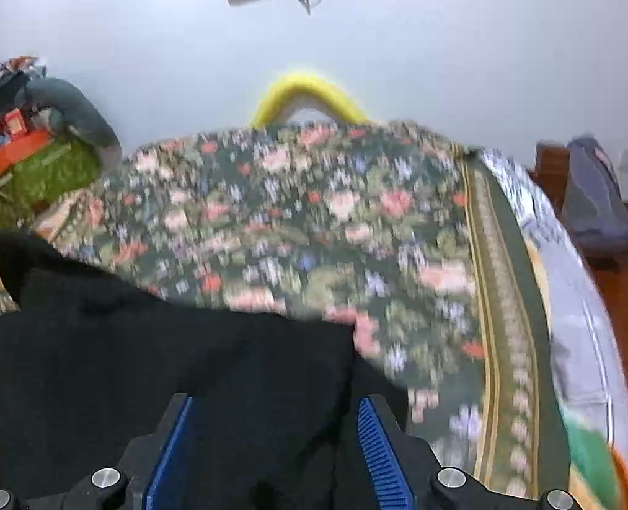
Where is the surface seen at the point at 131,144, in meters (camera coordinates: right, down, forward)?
(-0.770, -0.508, 1.482)

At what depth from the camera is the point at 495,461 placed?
0.149 meters

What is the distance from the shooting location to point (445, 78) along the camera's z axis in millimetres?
1134

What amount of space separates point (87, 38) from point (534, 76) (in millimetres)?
1669

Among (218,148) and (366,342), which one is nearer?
(366,342)

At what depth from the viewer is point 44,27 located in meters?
1.155

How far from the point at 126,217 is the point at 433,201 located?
17.94 inches

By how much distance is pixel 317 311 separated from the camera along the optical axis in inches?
10.23

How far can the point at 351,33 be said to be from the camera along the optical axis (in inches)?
43.53

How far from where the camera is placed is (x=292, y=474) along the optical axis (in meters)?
0.148

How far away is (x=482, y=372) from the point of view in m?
0.193

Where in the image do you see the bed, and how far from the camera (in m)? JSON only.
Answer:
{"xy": [287, 211], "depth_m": 0.521}

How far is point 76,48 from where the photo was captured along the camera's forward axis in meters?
1.220

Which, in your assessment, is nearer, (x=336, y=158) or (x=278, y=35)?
(x=336, y=158)

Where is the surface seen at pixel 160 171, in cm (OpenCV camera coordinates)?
(-27.0, -15.7, 63.7)

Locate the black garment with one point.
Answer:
(131, 371)

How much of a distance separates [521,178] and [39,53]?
1876 millimetres

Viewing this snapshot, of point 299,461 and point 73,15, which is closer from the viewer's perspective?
point 299,461

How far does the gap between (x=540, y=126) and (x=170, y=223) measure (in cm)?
126.9
